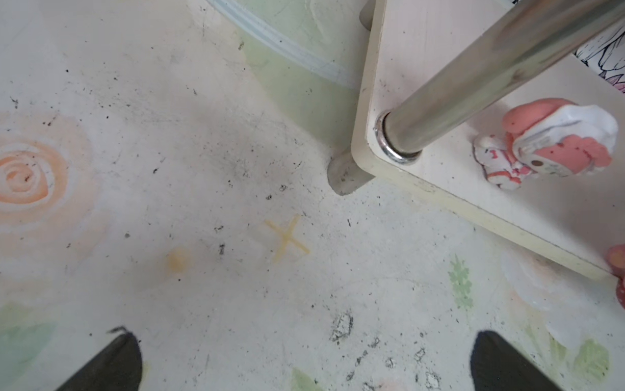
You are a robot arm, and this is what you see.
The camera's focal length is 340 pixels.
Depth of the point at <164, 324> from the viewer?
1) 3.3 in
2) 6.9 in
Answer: 2) 6.9 in
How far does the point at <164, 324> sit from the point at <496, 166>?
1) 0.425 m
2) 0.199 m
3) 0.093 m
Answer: 2) 0.199 m
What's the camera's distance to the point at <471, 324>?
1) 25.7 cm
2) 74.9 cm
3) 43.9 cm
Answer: 1) 25.7 cm
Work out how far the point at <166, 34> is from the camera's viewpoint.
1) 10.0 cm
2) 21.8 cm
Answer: 2) 21.8 cm
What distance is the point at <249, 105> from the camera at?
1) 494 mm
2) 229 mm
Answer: 2) 229 mm
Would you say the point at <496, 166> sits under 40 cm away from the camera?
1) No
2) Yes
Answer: 2) Yes
